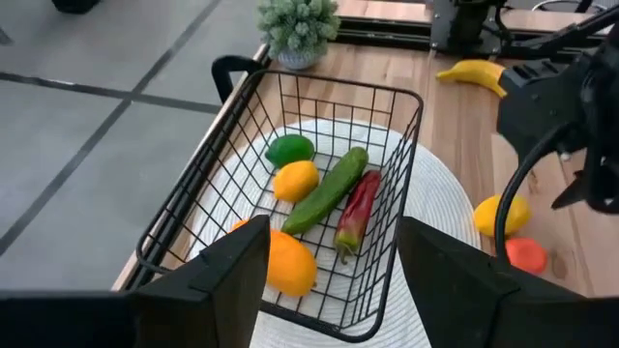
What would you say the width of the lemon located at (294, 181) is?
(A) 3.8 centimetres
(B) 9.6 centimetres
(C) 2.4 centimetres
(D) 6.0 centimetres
(D)
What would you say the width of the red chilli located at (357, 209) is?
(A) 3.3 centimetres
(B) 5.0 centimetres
(A)
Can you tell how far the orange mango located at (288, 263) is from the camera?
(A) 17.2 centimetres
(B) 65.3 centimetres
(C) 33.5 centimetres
(C)
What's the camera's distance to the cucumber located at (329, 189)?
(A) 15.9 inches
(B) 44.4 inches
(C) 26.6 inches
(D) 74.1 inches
(A)
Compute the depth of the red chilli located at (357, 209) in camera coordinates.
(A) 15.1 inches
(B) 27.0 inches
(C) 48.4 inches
(A)
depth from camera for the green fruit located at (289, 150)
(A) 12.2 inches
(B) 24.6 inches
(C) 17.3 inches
(C)
